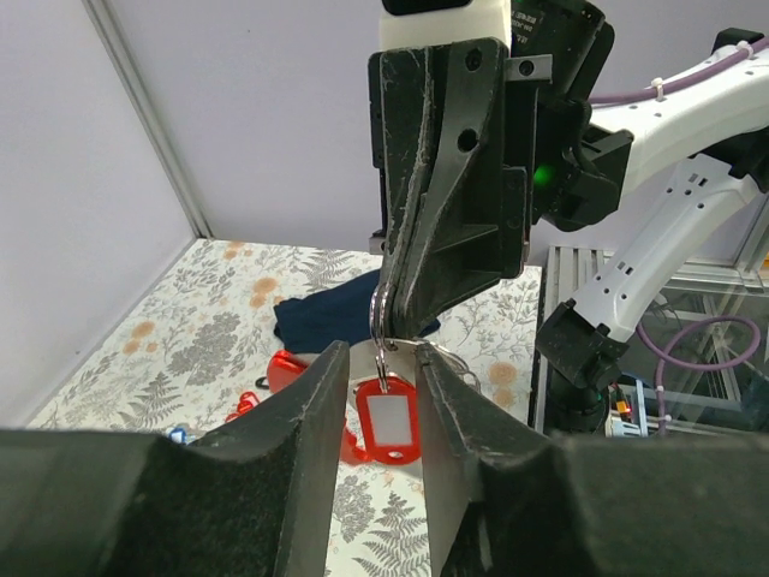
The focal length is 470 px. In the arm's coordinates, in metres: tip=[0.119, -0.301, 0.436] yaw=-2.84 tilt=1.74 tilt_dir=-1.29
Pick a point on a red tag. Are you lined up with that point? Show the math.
Red tag: at (388, 414)
Spot straight below the gripper: (379, 375)
Error right in the picture: about 0.002 m
Error up in the picture: about -0.005 m
Picture right, in the arm's axes = (cos(yaw), sin(yaw)) = (cos(-2.84), sin(-2.84)) = (-0.955, -0.297)
Picture up, in the arm's axes = (-sin(yaw), cos(yaw)) = (0.297, -0.955)
Move = error right * picture right + error up * picture up = 0.002 * (-0.955, -0.297) + (-0.005) * (0.297, -0.955) = (-0.003, 0.004) m
Goal = tip + move = (0.119, -0.301) + (-0.003, 0.004) = (0.116, -0.297) m
Length of the move = sqrt((-0.003)^2 + 0.004^2) = 0.005 m
Lined up (within 0.02 m)? 0.005 < 0.02, so yes
